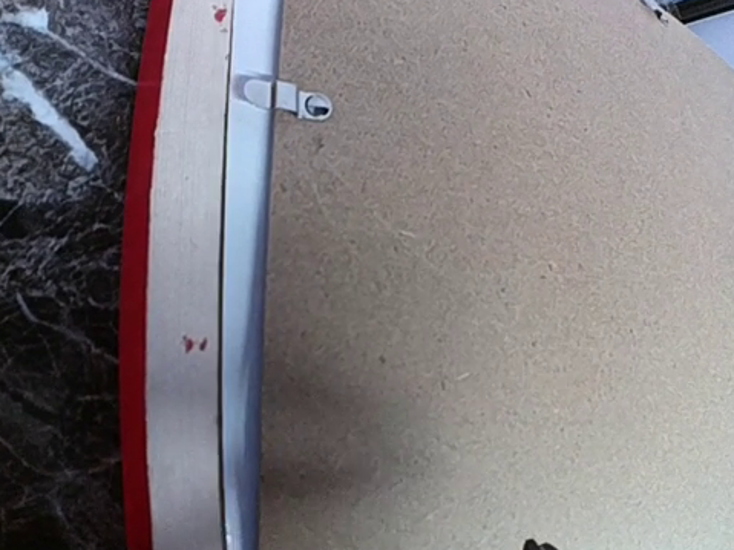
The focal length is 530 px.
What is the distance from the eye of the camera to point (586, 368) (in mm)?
168

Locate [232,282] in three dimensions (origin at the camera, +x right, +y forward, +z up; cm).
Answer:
(-3.1, 11.8, -0.2)

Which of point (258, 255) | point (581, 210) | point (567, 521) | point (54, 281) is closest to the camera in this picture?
point (54, 281)

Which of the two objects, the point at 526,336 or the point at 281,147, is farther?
the point at 526,336

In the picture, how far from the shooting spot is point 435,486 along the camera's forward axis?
134 mm

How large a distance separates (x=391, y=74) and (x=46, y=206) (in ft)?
0.339

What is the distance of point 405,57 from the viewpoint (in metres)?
0.154

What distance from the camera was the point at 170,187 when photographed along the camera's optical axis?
111 millimetres

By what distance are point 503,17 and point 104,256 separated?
15.8 cm

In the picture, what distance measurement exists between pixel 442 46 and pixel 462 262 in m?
0.072

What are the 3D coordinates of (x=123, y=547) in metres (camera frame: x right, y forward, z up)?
(-0.054, 0.099, -0.062)

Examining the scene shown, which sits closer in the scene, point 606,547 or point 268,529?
point 268,529

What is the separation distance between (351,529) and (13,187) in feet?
0.371

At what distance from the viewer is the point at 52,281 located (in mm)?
98

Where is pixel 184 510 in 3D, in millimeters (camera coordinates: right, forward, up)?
(-39, 101, -51)

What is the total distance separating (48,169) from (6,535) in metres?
0.081

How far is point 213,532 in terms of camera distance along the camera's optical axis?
4.08 inches

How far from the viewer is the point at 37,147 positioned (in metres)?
0.098

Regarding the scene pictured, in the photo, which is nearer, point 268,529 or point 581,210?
point 268,529

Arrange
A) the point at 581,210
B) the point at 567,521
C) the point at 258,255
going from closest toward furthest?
the point at 258,255 < the point at 567,521 < the point at 581,210

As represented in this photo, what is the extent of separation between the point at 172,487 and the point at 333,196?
8.1cm

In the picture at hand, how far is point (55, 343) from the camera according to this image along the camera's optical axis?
9.7cm

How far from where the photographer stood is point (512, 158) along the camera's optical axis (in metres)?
0.167
